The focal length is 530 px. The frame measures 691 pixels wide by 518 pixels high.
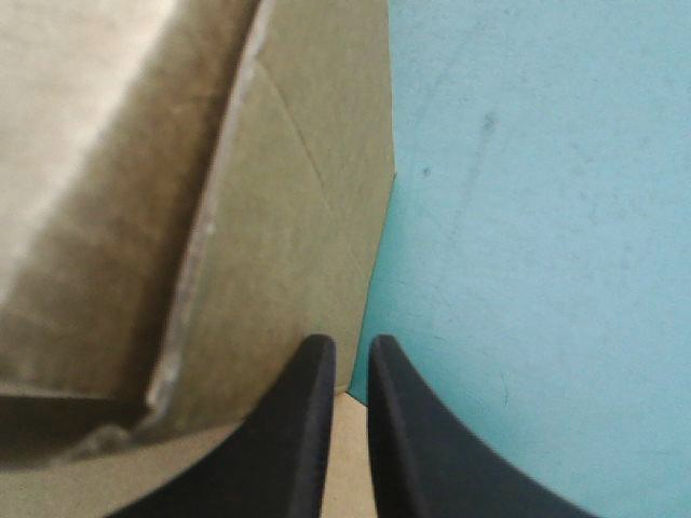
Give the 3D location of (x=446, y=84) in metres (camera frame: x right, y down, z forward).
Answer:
(0.049, -0.071, 0.256)

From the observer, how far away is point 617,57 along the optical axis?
249 millimetres

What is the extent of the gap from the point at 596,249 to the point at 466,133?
0.251 feet

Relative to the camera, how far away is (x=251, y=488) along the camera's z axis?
0.064 metres

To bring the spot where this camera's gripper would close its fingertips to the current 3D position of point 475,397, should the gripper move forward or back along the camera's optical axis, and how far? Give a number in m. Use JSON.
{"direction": "forward", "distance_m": 0.102}

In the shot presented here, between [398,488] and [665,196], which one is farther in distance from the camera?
[665,196]

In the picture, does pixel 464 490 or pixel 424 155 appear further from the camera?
pixel 424 155

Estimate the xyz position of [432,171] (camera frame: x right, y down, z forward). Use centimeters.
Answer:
(4.1, -2.9, 24.7)

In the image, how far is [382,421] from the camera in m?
0.092

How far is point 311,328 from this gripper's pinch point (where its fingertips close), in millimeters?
17

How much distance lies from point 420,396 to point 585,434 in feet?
0.523

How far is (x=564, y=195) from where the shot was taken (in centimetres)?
23.8

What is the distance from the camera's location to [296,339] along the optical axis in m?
0.120

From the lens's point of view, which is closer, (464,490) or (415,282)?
(464,490)

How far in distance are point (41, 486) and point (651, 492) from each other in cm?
25.0

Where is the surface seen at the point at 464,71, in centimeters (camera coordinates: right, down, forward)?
(5.8, -7.8, 25.6)

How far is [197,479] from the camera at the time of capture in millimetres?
66

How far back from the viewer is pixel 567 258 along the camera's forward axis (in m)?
0.232

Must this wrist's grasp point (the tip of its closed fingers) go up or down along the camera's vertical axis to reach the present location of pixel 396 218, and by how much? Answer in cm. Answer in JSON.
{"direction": "up", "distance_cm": 3.9}

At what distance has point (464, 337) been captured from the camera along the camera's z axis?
23.0 cm

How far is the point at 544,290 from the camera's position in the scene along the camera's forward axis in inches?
9.07

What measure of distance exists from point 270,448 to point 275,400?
1.4 cm

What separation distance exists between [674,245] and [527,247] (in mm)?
60

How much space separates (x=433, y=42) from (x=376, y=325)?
0.139 meters

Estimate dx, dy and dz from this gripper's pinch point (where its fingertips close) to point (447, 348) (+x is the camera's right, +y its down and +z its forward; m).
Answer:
(0.043, 0.017, 0.107)
